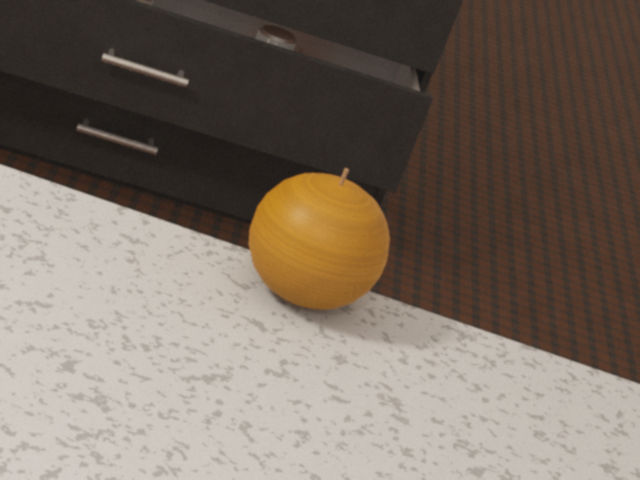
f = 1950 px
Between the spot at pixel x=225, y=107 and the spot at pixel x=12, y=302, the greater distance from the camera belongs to the spot at pixel x=225, y=107.
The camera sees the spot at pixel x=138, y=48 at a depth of 2.52 m.
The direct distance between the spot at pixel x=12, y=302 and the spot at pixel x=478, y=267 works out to 1.96 m.
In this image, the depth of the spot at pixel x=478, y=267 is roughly 2.93 m.
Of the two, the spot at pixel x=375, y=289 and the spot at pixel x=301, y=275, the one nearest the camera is the spot at pixel x=301, y=275.
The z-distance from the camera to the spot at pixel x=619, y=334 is 2.89 m.
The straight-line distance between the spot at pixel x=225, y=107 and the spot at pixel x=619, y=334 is 0.73 m.
